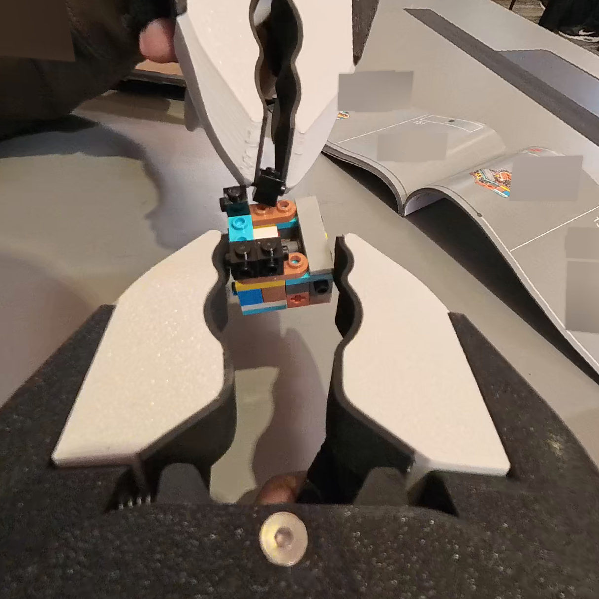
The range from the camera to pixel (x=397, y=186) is 0.282 m.
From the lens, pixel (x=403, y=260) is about 0.263 m away.
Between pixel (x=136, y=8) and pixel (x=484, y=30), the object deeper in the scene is pixel (x=484, y=30).
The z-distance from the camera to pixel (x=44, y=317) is 0.211 m.
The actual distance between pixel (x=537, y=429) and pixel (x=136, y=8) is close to 0.184 m.
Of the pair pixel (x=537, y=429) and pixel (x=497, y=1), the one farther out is pixel (x=497, y=1).
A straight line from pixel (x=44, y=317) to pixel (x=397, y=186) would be 0.239 m long.
